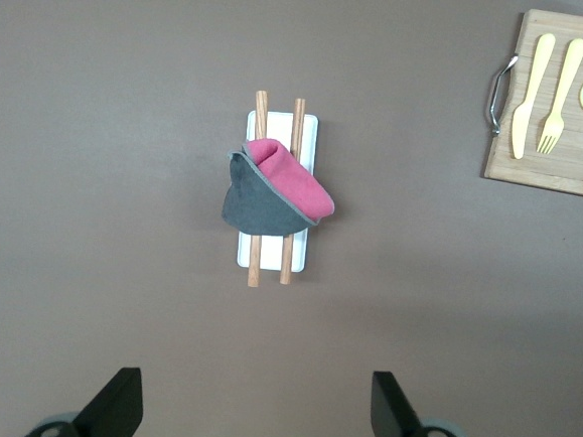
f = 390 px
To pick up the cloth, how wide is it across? 0.125 m
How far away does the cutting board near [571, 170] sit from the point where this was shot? 0.572 m
